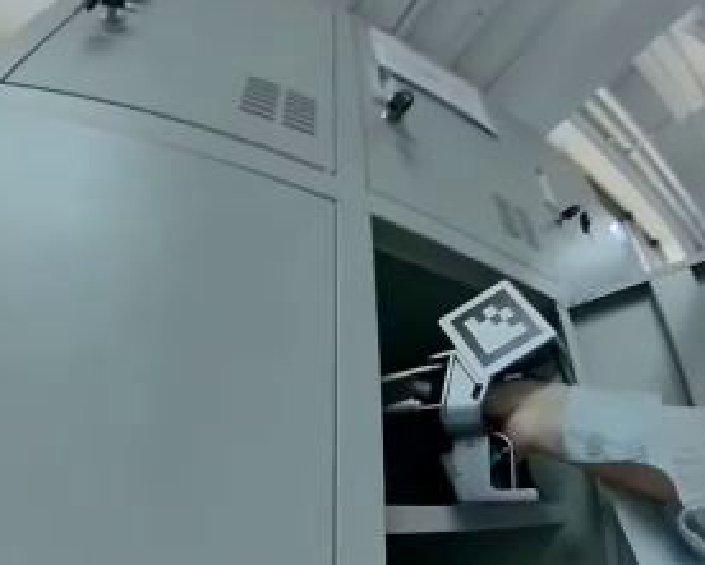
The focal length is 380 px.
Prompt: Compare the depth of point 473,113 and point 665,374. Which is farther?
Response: Point 473,113, I'd say.

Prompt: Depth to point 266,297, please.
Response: The camera is 21 centimeters from point 266,297.

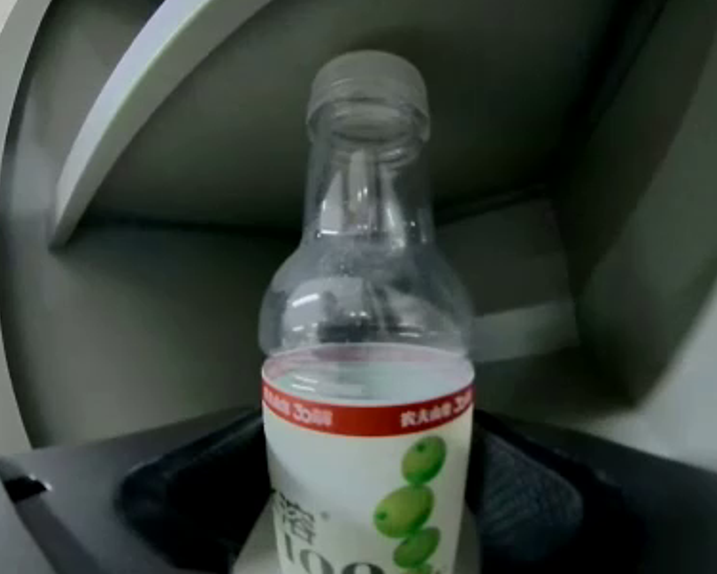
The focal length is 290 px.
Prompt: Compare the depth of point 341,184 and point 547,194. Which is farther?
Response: Point 547,194, I'd say.

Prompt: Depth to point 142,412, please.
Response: The camera is 13 centimeters from point 142,412.

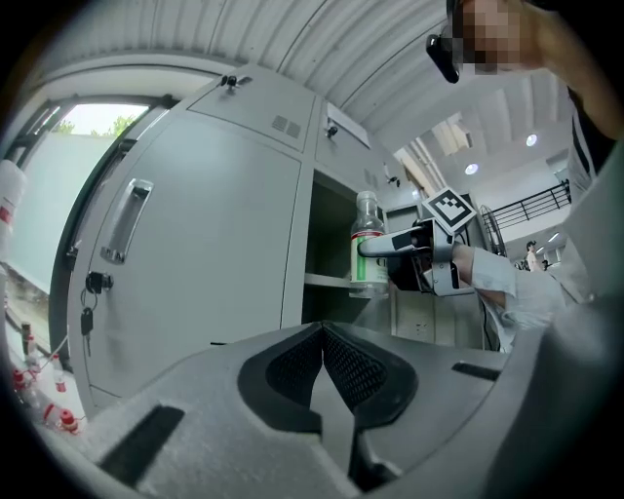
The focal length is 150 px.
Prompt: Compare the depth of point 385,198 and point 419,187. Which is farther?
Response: Point 419,187, I'd say.

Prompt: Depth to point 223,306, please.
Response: The camera is 15 centimeters from point 223,306.

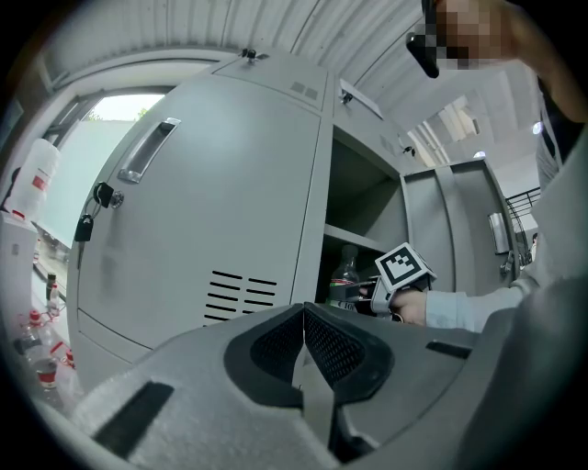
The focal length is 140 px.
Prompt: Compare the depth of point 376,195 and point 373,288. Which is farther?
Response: Point 376,195, I'd say.

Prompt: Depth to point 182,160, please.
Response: The camera is 12 centimeters from point 182,160.

